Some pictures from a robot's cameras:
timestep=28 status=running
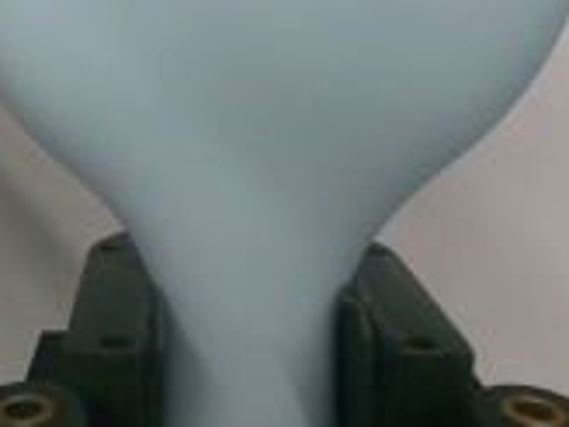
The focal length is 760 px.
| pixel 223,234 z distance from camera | 7.6 cm |
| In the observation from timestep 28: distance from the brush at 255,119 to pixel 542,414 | 3.9 cm |
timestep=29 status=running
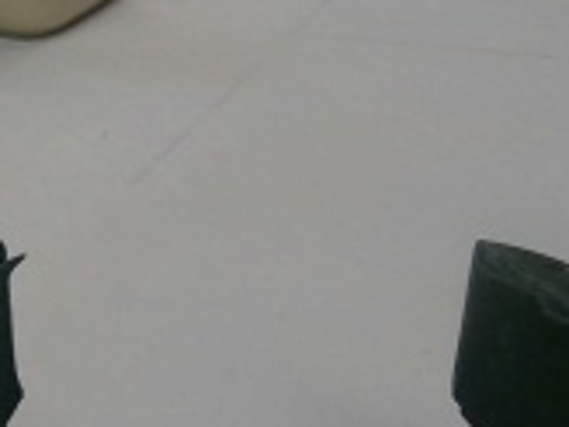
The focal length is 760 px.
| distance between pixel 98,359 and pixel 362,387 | 6.6 cm |
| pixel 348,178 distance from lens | 25.0 cm |
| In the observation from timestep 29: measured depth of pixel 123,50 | 34.9 cm |
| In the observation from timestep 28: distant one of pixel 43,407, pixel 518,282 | pixel 518,282 |
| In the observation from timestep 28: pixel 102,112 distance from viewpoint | 7.2 cm |
